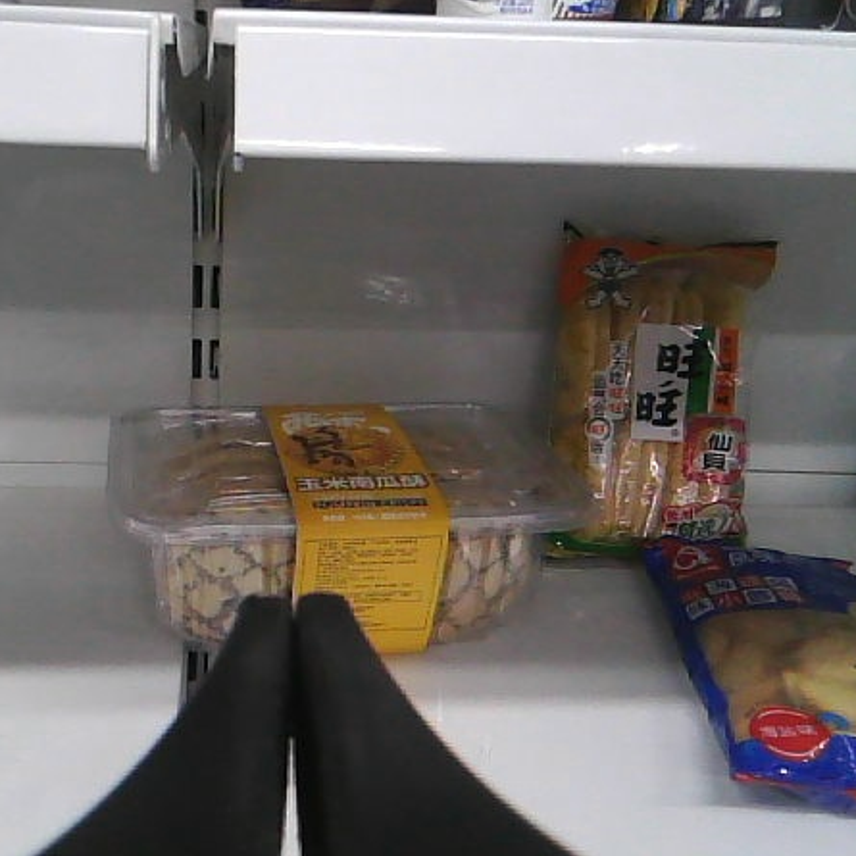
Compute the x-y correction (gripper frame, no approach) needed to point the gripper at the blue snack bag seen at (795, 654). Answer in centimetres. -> right: 23.3, down: 18.3
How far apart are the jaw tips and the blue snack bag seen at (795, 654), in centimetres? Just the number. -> 40.0
